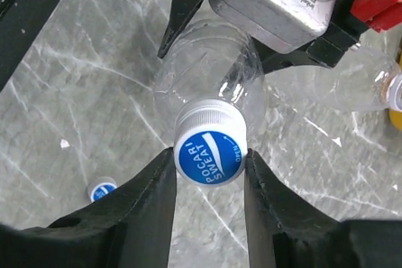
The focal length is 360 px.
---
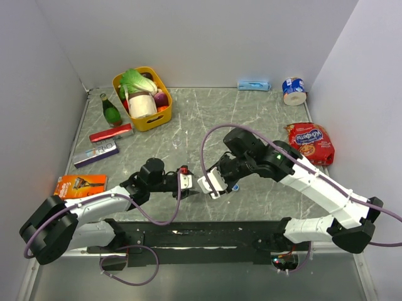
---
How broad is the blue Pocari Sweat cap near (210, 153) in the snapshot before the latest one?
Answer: 1.1 inches
